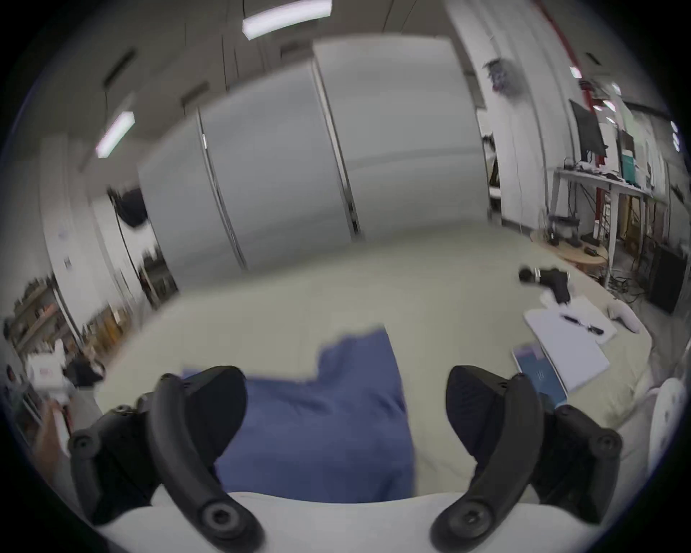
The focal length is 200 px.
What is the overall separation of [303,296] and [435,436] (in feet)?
2.085

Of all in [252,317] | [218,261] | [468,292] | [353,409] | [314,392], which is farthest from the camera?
[218,261]

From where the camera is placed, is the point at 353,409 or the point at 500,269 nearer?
the point at 353,409

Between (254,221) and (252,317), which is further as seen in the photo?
(254,221)

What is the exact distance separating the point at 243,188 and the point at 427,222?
4.848 feet

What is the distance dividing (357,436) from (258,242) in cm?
159.0

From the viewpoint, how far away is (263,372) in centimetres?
45.9

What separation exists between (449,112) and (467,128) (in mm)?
201

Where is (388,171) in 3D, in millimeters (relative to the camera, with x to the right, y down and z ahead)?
(314, -769, 1348)

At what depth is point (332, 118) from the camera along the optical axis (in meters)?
1.187

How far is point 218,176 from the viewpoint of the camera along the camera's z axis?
4.386ft

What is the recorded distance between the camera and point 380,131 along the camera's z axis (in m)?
1.224

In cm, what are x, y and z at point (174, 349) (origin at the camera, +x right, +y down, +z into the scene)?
(-68.5, 29.2, 60.2)

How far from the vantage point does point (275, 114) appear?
3.795 feet

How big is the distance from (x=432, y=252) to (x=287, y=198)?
1.113m

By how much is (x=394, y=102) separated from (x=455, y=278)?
4.520ft

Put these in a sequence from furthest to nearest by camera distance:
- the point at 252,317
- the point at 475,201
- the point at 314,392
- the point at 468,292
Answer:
the point at 475,201, the point at 252,317, the point at 468,292, the point at 314,392

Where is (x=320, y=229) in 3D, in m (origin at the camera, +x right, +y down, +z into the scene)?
(-0.186, -0.362, 1.537)

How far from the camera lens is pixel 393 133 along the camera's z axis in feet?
4.027

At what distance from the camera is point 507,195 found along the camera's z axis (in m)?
1.748

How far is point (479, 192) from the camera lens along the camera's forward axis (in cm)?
138.5

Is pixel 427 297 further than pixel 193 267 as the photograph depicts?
No

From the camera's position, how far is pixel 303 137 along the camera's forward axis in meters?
1.246
